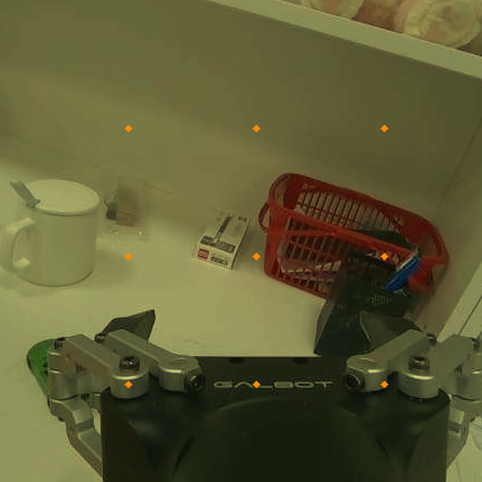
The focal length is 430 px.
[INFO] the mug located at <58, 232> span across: 3.8 inches.
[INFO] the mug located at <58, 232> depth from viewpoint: 18.1 inches.
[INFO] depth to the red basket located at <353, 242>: 21.7 inches.
